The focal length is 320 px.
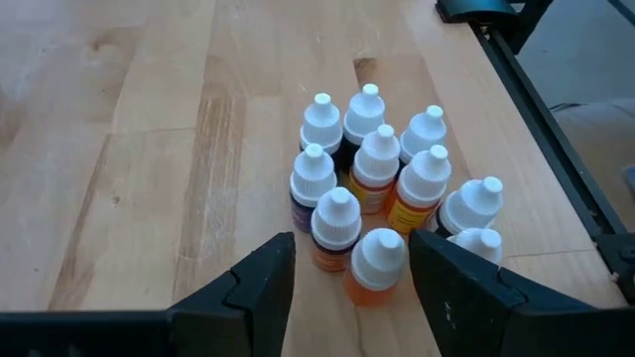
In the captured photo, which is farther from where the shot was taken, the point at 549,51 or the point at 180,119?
the point at 549,51

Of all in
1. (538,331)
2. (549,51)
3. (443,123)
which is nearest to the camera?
(538,331)

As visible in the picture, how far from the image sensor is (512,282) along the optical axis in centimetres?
6.8

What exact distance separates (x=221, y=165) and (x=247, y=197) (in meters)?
0.024

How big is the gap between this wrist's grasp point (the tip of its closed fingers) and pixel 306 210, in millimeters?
21

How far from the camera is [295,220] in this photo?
0.139 meters

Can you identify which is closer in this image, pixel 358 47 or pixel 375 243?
pixel 375 243

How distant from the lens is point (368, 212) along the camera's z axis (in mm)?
145

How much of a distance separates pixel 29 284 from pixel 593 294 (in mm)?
230

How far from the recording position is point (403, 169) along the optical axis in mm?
123

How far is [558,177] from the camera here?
6.34 inches

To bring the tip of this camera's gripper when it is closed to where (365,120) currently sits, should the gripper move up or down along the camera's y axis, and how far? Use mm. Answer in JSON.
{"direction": "up", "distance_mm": 43}

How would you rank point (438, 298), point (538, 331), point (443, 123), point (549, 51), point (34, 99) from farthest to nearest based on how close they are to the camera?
point (549, 51), point (34, 99), point (443, 123), point (438, 298), point (538, 331)

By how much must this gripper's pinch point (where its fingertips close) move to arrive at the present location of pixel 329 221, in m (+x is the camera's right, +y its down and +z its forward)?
(-0.007, -0.006, -0.007)

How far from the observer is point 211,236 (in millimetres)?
141

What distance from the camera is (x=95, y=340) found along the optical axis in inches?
1.43

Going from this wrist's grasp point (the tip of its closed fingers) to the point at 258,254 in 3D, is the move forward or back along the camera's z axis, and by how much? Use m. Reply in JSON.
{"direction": "back", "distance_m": 0.024}

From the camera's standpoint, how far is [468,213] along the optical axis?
106 mm

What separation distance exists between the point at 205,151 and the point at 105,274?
70mm

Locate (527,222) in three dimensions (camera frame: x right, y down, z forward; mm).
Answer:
(96, 19, 147)

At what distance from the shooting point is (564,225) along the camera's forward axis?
0.147 metres

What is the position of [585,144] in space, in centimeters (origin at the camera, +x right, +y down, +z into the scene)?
(35.9, -5.1, 42.9)

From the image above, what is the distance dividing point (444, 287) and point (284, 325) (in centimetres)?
4.4

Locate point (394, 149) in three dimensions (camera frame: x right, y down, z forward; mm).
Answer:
(27, -12, 117)

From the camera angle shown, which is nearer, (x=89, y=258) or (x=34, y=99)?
(x=89, y=258)

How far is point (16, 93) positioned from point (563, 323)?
26.2cm
